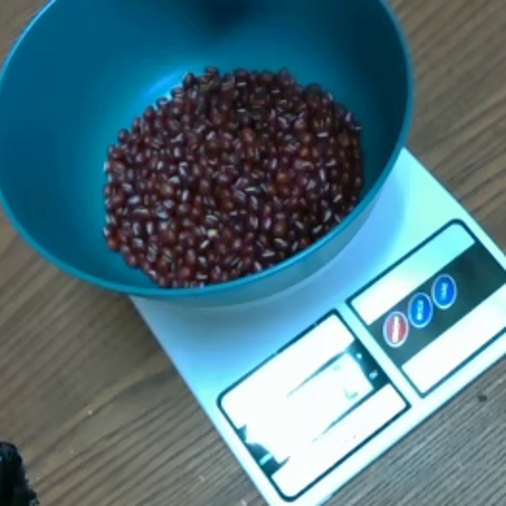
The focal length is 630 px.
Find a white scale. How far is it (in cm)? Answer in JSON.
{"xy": [318, 366], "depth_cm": 28.2}
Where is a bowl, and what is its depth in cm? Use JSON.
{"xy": [133, 29], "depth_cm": 29.3}
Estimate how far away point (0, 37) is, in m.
0.40
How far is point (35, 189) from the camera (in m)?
0.25
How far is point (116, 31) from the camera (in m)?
0.29
